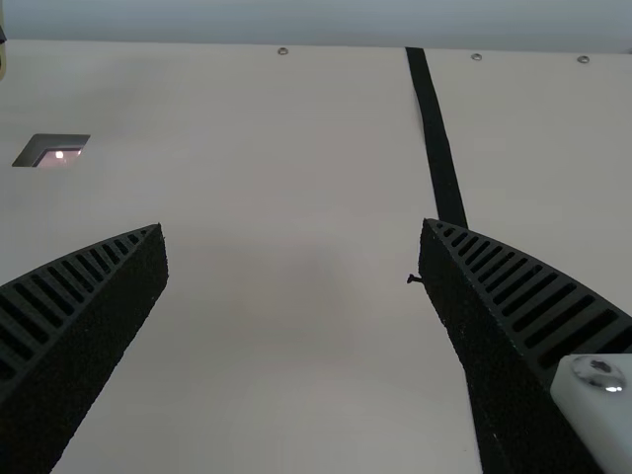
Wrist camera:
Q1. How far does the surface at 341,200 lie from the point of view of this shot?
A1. ~355 mm

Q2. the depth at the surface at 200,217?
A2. ~342 mm

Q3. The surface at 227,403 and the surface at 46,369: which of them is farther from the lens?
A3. The surface at 227,403

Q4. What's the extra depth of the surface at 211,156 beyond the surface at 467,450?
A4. ~153 mm

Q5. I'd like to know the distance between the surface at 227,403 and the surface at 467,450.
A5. ~153 mm

